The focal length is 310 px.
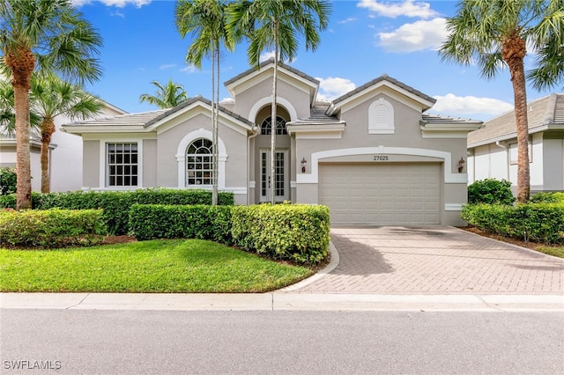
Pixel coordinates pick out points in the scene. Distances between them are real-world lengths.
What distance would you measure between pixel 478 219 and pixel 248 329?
10.5 meters

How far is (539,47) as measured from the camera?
11.9 meters

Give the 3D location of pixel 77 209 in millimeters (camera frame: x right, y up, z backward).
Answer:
(-6821, -722, -10203)

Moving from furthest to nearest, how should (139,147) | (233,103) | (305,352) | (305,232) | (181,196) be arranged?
(233,103), (139,147), (181,196), (305,232), (305,352)

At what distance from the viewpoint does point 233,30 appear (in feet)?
30.5

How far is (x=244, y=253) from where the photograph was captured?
779 centimetres

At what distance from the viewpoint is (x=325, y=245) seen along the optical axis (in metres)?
7.50

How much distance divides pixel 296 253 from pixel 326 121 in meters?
7.41

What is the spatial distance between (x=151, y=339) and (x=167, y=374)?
2.93ft

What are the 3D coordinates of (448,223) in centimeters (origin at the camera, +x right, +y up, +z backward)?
(705, -151, -1295)

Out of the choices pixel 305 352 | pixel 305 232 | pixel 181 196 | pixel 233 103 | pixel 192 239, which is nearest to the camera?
pixel 305 352

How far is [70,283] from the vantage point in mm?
5898

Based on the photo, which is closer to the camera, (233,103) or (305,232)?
(305,232)

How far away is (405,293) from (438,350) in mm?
2023

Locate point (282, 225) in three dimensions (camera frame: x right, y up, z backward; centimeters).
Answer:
(1, -91, -727)

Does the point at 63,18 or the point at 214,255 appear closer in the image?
the point at 214,255

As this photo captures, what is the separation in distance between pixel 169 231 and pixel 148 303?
4037 millimetres

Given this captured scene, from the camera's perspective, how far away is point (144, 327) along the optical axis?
14.2 feet

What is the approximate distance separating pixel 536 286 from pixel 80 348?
7900 millimetres

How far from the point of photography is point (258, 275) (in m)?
6.30

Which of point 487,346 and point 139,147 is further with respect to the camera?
point 139,147

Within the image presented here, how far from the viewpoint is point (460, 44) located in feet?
38.6

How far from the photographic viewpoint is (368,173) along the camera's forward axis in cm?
1339
